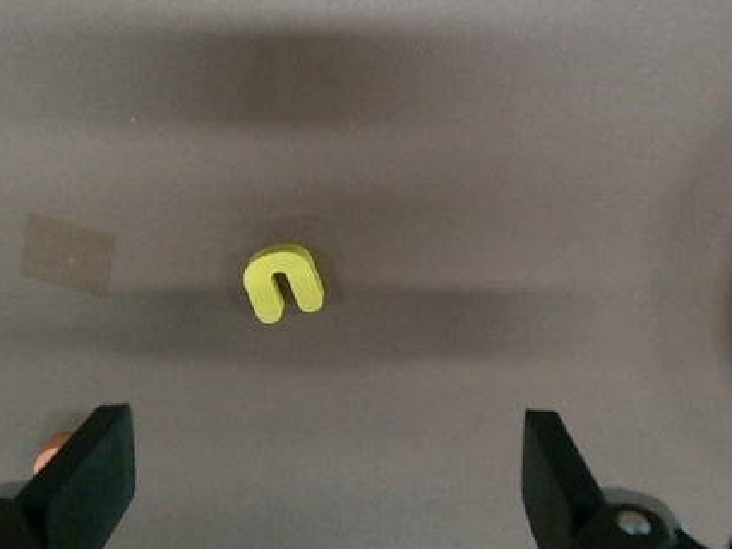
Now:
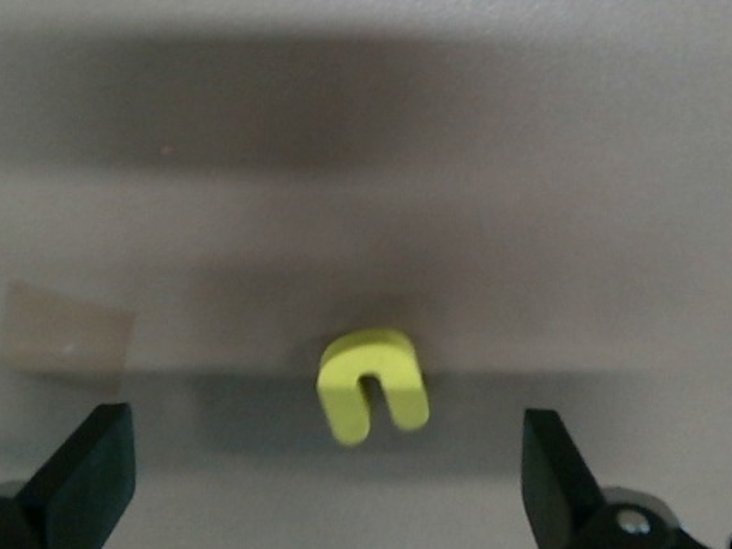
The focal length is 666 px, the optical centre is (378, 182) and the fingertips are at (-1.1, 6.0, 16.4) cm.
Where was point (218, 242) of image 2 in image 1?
[173, 183]
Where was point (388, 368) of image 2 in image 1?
[292, 269]
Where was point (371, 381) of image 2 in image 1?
[281, 279]
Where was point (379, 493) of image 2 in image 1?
[295, 361]
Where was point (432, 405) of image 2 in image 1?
[327, 297]
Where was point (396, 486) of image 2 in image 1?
[307, 356]
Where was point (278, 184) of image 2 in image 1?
[216, 141]
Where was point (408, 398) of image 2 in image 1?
[307, 291]
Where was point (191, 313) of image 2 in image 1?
[156, 233]
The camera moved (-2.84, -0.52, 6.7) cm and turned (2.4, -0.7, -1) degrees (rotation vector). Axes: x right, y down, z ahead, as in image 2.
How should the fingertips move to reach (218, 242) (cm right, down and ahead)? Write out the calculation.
Same point in image 1: (173, 183)
Lens distortion: small
With the camera's turn undone = (173, 183) rotated by (-2.4, 0.7, 1) degrees = (181, 207)
Parallax in x = 181 - 218 = -37 px
Pixels from centre = 181 - 378 = -197 px
Depth = (focal length × move right - pixels from centre × move ahead) / parallax = (666 × (-2.84) - (-197) × 6.7) / (-37) = (-1891.44 - (-1319.9)) / (-37) = -571.54 / (-37) = 15.4 cm
Right of the camera = (x - centre x) × depth / focal length = (218 - 378) × 15.4 / 666 = -3.7 cm
Down from the camera = (y - centre y) × depth / focal length = (242 - 182) × 15.4 / 666 = 1.4 cm
From the fingertips = (right, down, depth) - fingertips = (-3.7, 1.4, 15.4) - (-1.1, 6.0, 16.4) = (-2.6, -4.6, -1.0) cm
Between the fingers? no
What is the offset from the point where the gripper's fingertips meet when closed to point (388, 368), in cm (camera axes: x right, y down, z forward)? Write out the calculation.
Same point in image 1: (292, 269)
Lens distortion: small
With the camera's turn undone = (292, 269) rotated by (-2.4, 0.7, 1) degrees = (298, 296)
Parallax in x = 298 - 388 = -90 px
Pixels from centre = 298 - 378 = -80 px
Depth = (focal length × move right - pixels from centre × move ahead) / parallax = (666 × (-2.84) - (-80) × 6.7) / (-90) = (-1891.44 - (-536)) / (-90) = -1355.44 / (-90) = 15.1 cm
Right of the camera = (x - centre x) × depth / focal length = (388 - 378) × 15.1 / 666 = 0.2 cm
Down from the camera = (y - centre y) × depth / focal length = (368 - 182) × 15.1 / 666 = 4.2 cm
From the fingertips = (right, down, depth) - fingertips = (0.2, 4.2, 15.1) - (-1.1, 6.0, 16.4) = (1.3, -1.8, -1.3) cm
Between the fingers? no
